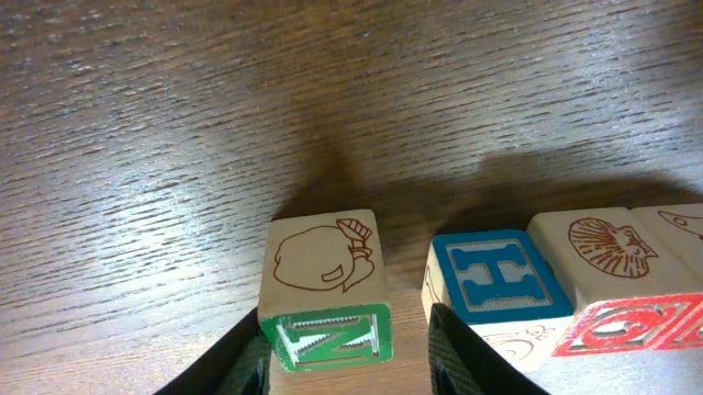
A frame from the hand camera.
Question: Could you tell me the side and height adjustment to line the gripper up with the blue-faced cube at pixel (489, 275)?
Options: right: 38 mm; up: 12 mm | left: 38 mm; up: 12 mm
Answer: right: 38 mm; up: 12 mm

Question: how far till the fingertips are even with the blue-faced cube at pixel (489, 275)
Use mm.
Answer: 6 mm

